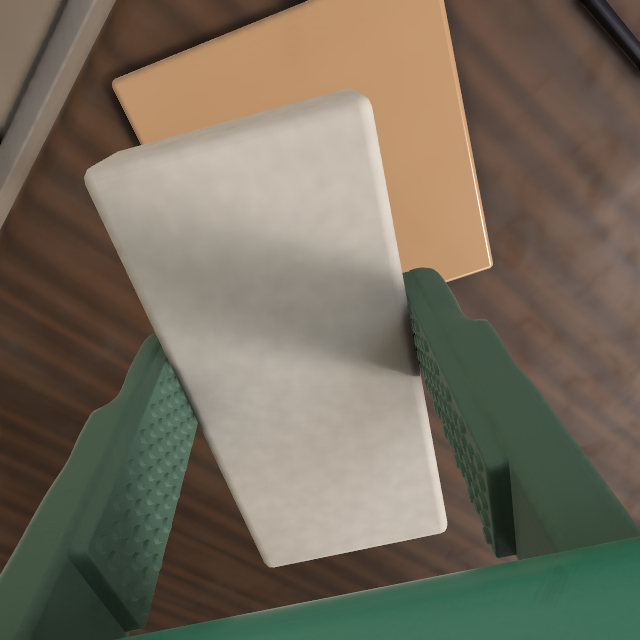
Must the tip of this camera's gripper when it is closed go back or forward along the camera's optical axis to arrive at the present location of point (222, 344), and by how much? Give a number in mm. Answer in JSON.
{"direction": "back", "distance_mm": 28}

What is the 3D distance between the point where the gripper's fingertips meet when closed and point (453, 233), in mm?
146

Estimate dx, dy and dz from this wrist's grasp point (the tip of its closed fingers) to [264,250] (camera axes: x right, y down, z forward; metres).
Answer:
(-0.005, -0.015, -0.039)

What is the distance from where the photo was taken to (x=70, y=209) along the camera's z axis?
0.25 m

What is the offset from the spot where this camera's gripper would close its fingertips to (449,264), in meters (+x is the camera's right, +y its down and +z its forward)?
(0.077, -0.030, 0.123)

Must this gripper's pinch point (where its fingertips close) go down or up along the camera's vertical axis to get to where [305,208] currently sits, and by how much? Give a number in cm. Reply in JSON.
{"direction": "up", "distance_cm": 2.3}

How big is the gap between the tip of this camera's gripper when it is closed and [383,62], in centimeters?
14.2

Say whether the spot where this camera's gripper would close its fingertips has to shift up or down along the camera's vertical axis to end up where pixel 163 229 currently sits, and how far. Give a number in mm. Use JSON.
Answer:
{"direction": "up", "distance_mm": 19}

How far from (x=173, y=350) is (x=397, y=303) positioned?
5.4cm

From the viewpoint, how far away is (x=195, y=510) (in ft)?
1.19

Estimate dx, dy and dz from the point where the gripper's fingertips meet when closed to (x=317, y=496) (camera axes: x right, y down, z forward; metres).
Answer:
(0.006, 0.051, -0.002)

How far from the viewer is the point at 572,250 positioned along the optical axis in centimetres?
27.8

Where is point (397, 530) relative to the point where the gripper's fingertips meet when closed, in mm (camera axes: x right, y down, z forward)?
(31, 64, 6)

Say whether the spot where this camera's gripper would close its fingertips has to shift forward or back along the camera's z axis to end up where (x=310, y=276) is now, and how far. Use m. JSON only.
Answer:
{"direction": "back", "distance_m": 0.035}

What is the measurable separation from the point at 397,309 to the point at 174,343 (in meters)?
0.05

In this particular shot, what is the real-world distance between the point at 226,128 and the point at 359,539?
12.3 centimetres

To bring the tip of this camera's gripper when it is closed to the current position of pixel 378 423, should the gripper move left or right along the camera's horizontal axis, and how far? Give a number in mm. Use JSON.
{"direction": "right", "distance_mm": 22}

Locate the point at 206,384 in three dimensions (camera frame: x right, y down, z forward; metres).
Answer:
(-0.028, 0.016, 0.123)

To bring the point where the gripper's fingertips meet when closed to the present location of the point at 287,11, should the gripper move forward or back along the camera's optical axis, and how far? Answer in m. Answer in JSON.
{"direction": "forward", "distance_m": 0.065}

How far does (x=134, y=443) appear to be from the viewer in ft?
0.32
